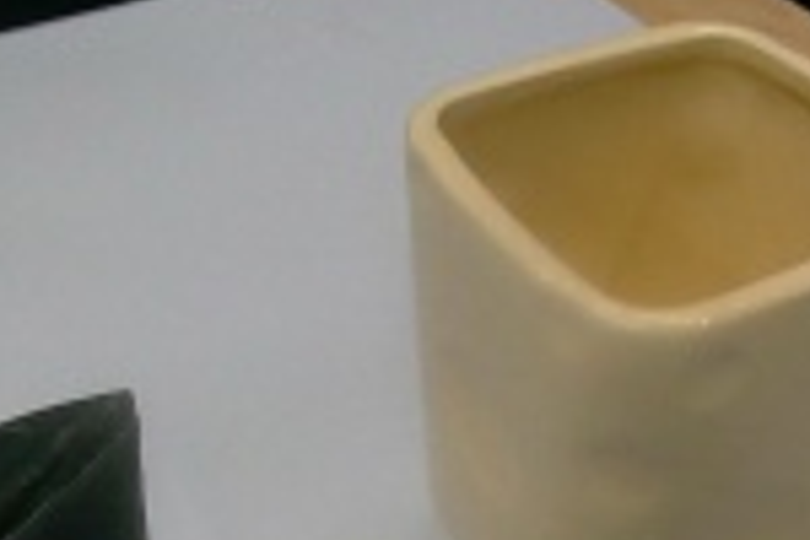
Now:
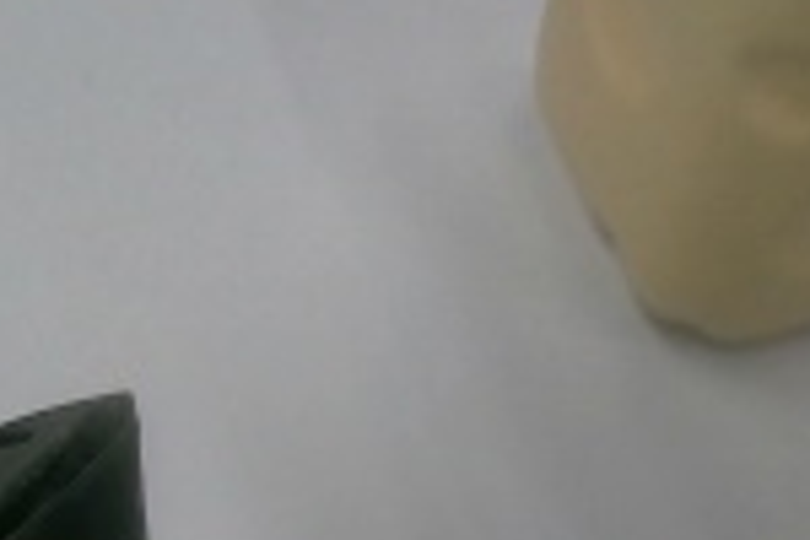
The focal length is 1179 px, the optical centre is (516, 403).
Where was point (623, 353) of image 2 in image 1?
out of view
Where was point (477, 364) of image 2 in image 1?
out of view
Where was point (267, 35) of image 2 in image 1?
[194, 495]
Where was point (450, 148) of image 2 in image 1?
out of view
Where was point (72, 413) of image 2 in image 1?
on the gripper
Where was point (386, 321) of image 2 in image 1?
out of view
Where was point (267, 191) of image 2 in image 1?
out of view
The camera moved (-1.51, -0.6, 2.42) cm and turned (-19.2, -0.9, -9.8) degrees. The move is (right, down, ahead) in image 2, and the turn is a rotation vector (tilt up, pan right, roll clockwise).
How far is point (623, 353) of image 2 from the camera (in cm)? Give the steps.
Match in image 1: out of view, so can't triangulate
Estimated depth ≈ 23.4 cm
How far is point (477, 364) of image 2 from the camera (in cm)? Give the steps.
Match in image 1: out of view, so can't triangulate
Estimated depth ≈ 23.0 cm
